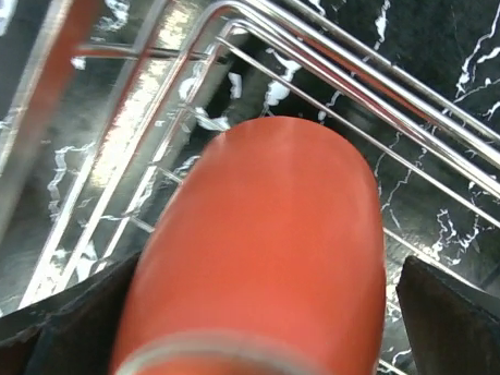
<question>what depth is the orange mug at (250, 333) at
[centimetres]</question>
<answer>Maybe 8.3 cm.</answer>
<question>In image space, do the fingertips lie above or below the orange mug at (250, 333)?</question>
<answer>In the picture, the fingertips are above the orange mug at (250, 333).</answer>
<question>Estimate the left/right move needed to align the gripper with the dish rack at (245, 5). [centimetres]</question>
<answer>It comes to 1.2 cm to the left.</answer>
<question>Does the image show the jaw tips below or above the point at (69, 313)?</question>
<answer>In the image, the jaw tips are above the point at (69, 313).</answer>
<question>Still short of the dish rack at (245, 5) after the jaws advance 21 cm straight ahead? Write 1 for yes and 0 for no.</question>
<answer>0</answer>
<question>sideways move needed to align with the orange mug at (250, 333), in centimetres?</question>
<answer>0.4 cm to the left, more or less.</answer>
